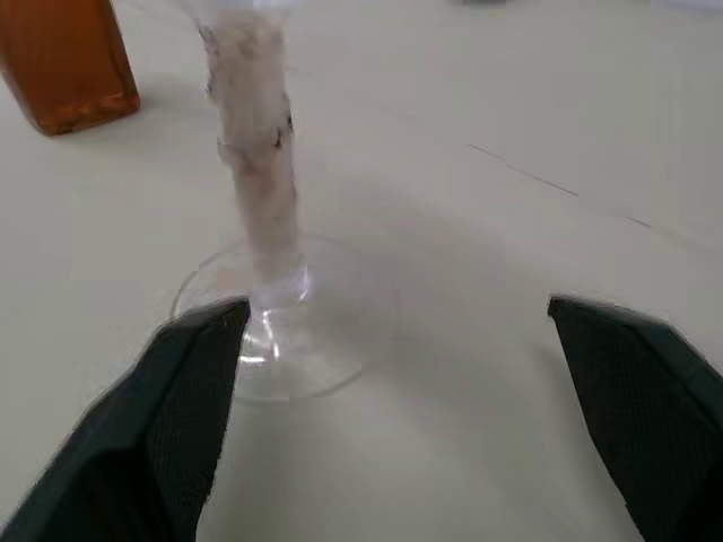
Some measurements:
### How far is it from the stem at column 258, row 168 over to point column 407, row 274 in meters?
0.075 m.

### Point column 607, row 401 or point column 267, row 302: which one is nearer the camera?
Point column 607, row 401.

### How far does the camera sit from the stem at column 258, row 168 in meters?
0.093 m.

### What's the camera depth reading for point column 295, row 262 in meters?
0.129 m.

